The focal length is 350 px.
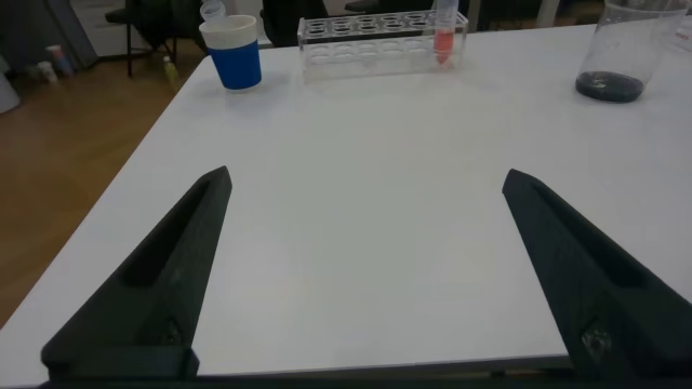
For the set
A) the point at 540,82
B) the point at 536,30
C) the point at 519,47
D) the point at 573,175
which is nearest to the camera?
the point at 573,175

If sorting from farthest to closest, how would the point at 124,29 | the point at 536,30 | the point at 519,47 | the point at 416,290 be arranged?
the point at 124,29 > the point at 536,30 > the point at 519,47 > the point at 416,290

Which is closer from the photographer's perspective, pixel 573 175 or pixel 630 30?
pixel 573 175

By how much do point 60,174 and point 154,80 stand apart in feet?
3.368

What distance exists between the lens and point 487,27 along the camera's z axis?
110.92 inches

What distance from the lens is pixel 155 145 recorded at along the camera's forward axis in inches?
16.57

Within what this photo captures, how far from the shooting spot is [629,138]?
14.59 inches

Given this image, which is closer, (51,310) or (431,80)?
(51,310)

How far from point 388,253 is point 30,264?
1.543 meters

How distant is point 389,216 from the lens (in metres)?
0.309

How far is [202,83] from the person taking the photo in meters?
0.542

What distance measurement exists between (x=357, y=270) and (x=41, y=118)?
104.71 inches

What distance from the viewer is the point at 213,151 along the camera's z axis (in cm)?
40.1

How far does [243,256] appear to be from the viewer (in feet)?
0.942

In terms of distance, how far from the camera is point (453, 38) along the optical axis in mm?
499

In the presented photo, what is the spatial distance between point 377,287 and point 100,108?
2512 mm

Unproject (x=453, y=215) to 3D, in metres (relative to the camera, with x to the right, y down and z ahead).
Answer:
(0.099, 0.019, 0.305)

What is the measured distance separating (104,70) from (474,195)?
10.323ft

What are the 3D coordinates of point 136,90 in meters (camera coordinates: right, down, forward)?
(-1.359, -0.690, 2.316)

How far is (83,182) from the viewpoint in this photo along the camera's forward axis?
1602 mm

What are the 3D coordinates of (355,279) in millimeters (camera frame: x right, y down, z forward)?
(11, 65, 264)

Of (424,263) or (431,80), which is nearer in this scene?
(424,263)

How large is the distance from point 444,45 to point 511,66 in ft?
0.362
